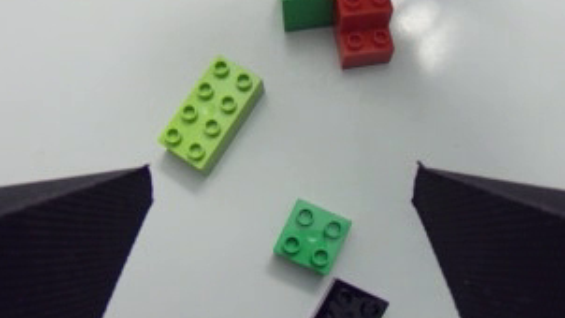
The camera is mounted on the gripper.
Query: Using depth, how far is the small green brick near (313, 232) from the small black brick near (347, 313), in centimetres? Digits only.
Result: 4.7
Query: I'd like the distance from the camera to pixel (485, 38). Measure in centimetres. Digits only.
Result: 25.9
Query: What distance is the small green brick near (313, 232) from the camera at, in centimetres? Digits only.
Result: 22.0
